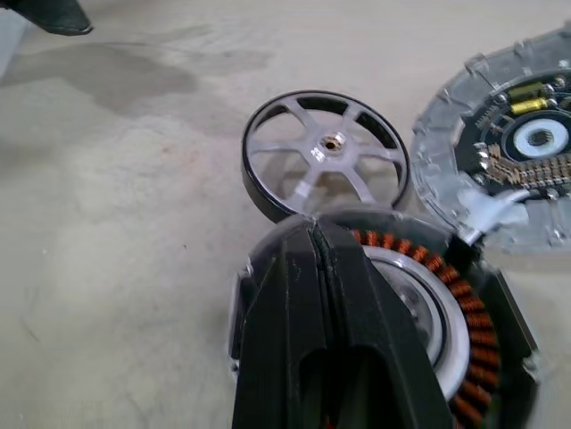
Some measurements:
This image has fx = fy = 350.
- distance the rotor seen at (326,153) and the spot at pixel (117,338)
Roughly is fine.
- 12 centimeters
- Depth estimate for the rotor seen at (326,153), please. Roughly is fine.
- 15 centimeters
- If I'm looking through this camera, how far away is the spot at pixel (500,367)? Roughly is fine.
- 10 centimeters
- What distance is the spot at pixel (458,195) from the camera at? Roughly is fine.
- 13 centimeters
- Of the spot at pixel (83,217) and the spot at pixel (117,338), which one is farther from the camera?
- The spot at pixel (83,217)
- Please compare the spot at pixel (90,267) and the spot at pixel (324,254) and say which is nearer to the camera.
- The spot at pixel (324,254)
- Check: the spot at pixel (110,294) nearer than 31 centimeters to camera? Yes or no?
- Yes
